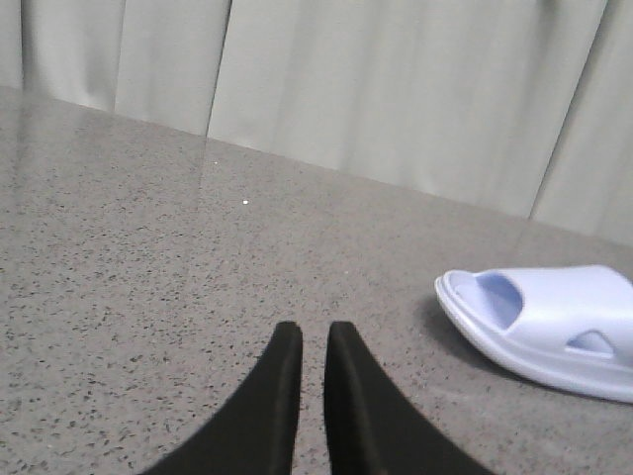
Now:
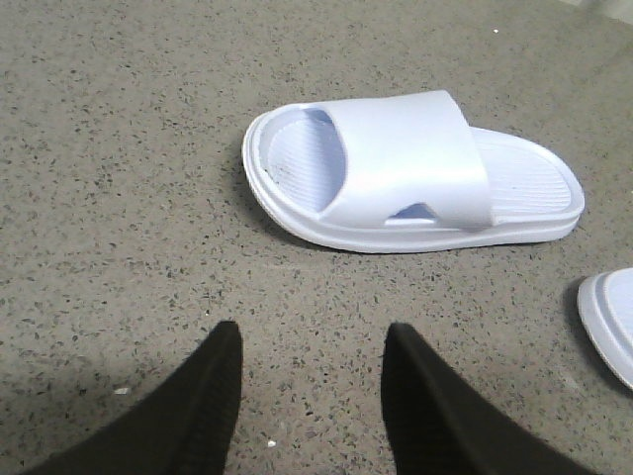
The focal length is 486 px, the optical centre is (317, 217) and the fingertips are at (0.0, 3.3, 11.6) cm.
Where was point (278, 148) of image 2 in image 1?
[461, 291]
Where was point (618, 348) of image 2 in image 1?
out of view
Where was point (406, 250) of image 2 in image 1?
[588, 391]
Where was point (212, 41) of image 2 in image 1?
[396, 248]
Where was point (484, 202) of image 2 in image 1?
out of view
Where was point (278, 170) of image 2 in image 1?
[465, 300]
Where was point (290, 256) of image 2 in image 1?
[479, 376]
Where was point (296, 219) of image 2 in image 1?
[485, 332]
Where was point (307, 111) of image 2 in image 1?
[478, 279]
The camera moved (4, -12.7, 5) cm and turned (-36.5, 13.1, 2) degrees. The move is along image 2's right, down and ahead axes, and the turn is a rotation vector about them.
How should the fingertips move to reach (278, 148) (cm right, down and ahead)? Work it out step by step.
Match in image 1: (461, 291)
Lens distortion: small
With the camera's turn undone = (461, 291) rotated by (36.5, -13.1, -2) degrees = (349, -41)
Shift in y = -41 - 148 = -189 px
Pixels from centre = -41 - 217 = -258 px
Depth = (focal length * move down - pixels from centre * move ahead) / shift = (486 * (-12.7) - (-258) * 5) / (-189) = (-6172.2 - (-1290)) / (-189) = -4882.2 / (-189) = 25.8 cm
Right of the camera = (x - centre x) * depth / focal length = (278 - 317) * 25.8 / 486 = -2.1 cm
Down from the camera = (y - centre y) * depth / focal length = (148 - 217) * 25.8 / 486 = -3.7 cm
Offset = (right, down, depth) - fingertips = (-2.1, -3.7, 25.8) - (0.0, 3.3, 11.6) = (-2.1, -7.0, 14.2) cm
Between the fingers? no
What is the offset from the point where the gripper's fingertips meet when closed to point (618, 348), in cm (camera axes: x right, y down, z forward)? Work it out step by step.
Match in image 1: out of view, so can't triangulate
Depth by eye ~ 27.2 cm
Right of the camera ~ 16.7 cm
Down from the camera ~ 7.2 cm
Offset = (right, down, depth) - fingertips = (16.7, 7.2, 27.2) - (0.0, 3.3, 11.6) = (16.7, 3.9, 15.6) cm
Between the fingers? no
